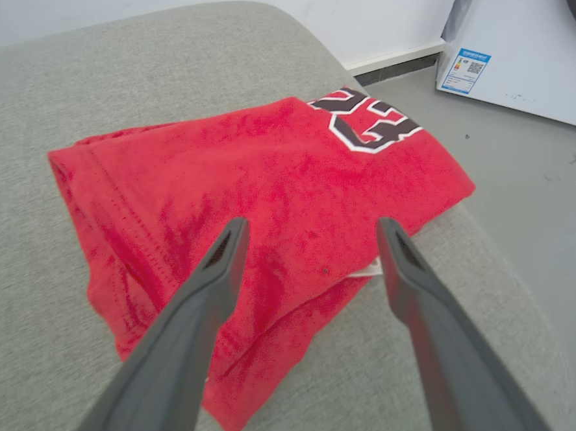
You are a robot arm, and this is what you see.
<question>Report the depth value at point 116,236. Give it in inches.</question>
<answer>~5.8 inches.</answer>
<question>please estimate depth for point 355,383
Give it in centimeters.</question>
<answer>~15.8 centimeters.</answer>
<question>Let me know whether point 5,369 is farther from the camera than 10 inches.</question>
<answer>No.</answer>
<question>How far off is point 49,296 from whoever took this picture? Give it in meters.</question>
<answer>~0.170 meters.</answer>
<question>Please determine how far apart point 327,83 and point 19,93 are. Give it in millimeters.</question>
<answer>~249 millimeters.</answer>
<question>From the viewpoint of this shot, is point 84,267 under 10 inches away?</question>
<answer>Yes.</answer>
